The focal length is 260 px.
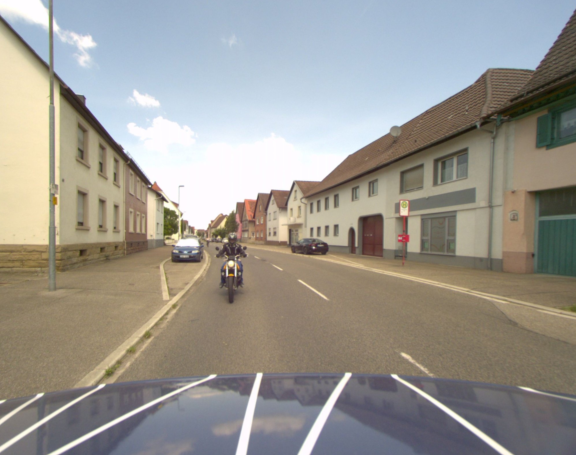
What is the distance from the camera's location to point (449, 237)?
1334 cm

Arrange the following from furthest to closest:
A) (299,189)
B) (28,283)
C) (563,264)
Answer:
1. (299,189)
2. (563,264)
3. (28,283)

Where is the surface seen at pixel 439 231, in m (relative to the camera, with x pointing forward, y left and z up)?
(14.00, -7.38, -0.23)

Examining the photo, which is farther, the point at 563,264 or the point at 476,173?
the point at 476,173

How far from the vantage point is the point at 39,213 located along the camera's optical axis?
867 cm

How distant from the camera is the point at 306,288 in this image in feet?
27.3

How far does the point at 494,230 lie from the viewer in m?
11.2

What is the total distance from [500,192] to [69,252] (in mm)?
17010

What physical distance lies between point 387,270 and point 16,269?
1449cm

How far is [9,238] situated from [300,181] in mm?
29794

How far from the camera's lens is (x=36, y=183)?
8652mm

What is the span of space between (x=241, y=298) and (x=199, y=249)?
9801 millimetres

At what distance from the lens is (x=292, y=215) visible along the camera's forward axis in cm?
3689

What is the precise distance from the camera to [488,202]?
11.6 metres

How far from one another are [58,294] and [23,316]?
200cm

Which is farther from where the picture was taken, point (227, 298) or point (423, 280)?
point (423, 280)

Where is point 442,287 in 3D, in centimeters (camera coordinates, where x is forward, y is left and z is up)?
(817, -446, -179)

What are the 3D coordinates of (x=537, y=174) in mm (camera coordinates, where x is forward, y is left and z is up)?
(10108, -8414, 1755)

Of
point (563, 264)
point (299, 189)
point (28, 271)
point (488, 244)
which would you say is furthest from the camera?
point (299, 189)

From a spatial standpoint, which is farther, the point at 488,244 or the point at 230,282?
the point at 488,244

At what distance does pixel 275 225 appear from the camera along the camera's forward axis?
44608mm

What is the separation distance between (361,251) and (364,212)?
3047 millimetres

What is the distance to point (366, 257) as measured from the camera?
18626mm
